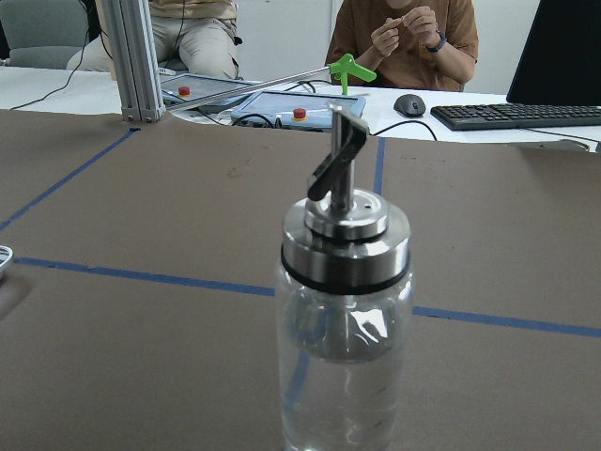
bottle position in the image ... 343,320
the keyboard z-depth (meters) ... 1.072
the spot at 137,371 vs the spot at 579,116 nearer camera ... spot at 137,371
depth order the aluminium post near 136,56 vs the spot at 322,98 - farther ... spot at 322,98
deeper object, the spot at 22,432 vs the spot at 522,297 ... spot at 522,297
